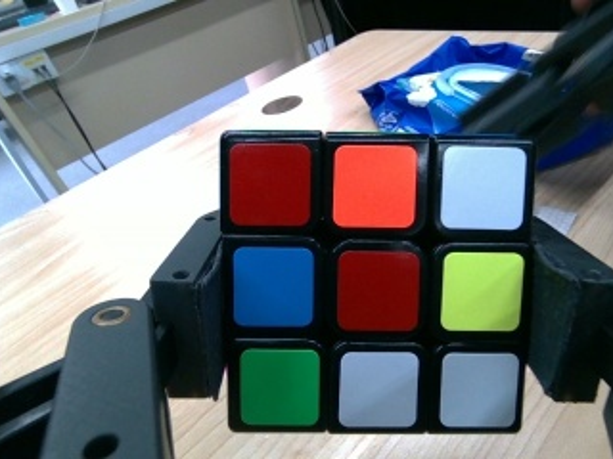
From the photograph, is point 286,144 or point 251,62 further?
point 251,62

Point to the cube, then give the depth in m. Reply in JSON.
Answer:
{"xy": [376, 282], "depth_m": 0.080}

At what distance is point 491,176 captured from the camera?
0.258ft

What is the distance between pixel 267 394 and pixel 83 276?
0.276 meters

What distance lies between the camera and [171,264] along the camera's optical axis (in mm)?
78

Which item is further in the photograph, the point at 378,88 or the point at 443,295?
the point at 378,88

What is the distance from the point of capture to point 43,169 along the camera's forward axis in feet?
4.664

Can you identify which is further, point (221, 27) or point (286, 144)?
point (221, 27)

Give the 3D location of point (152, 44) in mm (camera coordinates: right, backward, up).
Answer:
(-541, -1477, 651)

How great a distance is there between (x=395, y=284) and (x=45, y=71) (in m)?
1.564

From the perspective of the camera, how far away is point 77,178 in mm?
1506

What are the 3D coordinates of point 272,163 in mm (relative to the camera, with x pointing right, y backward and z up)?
(-6, -79, 12)

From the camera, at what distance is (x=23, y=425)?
0.202 ft

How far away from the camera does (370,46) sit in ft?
1.862

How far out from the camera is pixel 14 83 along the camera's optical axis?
1.274 meters

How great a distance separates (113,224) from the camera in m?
0.361

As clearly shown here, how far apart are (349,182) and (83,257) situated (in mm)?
313

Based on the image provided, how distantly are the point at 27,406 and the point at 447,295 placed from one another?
0.074 meters
